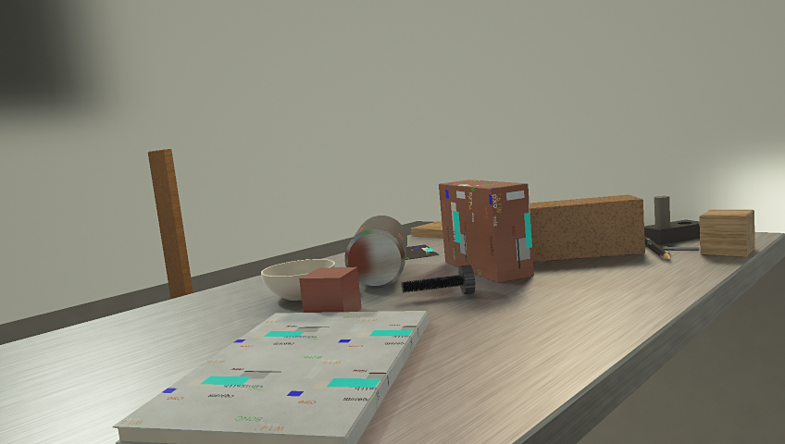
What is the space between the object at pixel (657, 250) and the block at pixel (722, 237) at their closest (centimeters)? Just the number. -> 3.4
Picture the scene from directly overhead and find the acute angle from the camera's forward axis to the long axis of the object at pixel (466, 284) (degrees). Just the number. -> 84
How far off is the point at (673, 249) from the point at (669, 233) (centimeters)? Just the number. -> 4.4
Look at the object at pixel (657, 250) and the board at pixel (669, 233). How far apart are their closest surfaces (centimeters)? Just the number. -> 0.4
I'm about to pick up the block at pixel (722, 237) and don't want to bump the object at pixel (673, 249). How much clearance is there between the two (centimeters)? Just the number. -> 0.6
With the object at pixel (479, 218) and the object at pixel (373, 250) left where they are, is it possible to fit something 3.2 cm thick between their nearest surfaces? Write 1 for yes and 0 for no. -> 1
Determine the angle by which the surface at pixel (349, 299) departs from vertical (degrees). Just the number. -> 0
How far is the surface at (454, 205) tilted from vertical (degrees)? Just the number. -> 0
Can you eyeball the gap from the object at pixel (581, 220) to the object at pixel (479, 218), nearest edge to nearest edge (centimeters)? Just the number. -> 2.4
